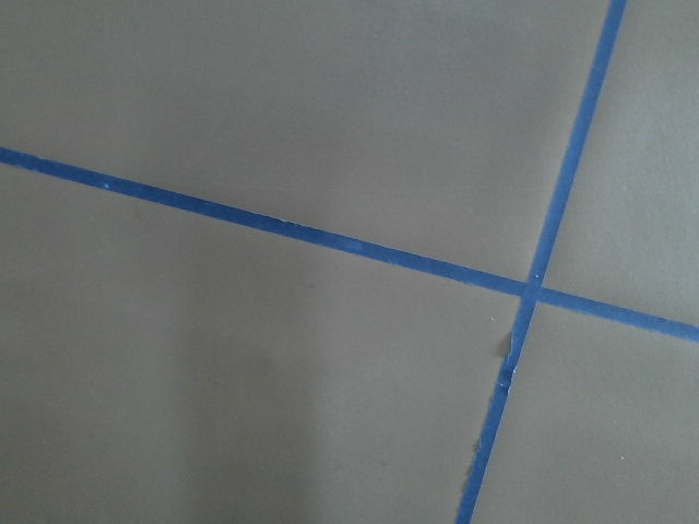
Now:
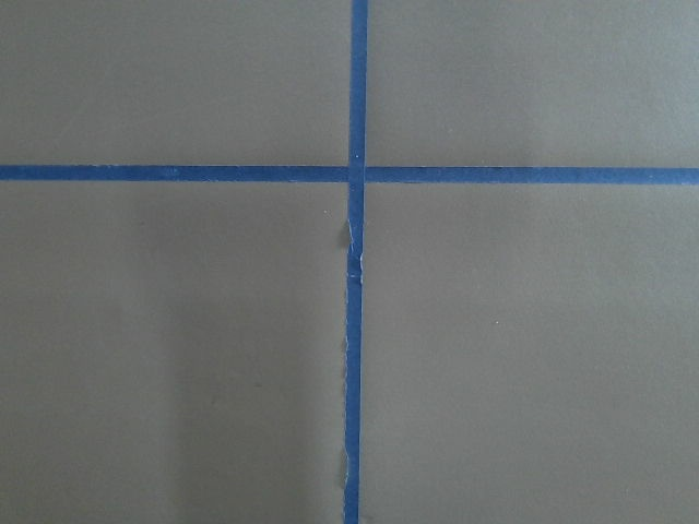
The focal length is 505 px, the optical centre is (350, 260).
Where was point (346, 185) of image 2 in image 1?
[519, 299]
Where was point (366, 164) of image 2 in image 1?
[543, 285]
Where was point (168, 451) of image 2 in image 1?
[281, 505]
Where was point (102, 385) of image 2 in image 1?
[232, 430]
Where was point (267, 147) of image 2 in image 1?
[453, 246]
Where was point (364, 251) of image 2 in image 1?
[518, 364]
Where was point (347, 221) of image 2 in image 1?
[511, 332]
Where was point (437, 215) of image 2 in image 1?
[595, 348]
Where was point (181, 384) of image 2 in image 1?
[311, 446]
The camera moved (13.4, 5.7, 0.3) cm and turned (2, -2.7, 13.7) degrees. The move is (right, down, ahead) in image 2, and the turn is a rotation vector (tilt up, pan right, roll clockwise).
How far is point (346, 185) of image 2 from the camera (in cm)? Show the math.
Same point in image 1: (519, 299)
Lens distortion: small
With the camera's turn undone = (519, 299) rotated by (-2, 2.7, -13.7) degrees = (553, 273)
Disparity in x = 553 - 346 = 207 px
Pixels from centre = 553 - 350 = 203 px
Depth = (focal length × move right - pixels from centre × move ahead) / disparity = (505 × 13.4 - 203 × 0.3) / 207 = (6767 - 60.9) / 207 = 6706.1 / 207 = 32.4 cm
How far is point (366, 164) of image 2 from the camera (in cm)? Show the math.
Same point in image 1: (543, 285)
Lens distortion: small
With the camera's turn undone = (543, 285) rotated by (-2, 2.7, -13.7) degrees = (573, 253)
Disparity in x = 573 - 366 = 207 px
Pixels from centre = 573 - 350 = 223 px
Depth = (focal length × move right - pixels from centre × move ahead) / disparity = (505 × 13.4 - 223 × 0.3) / 207 = (6767 - 66.9) / 207 = 6700.1 / 207 = 32.4 cm
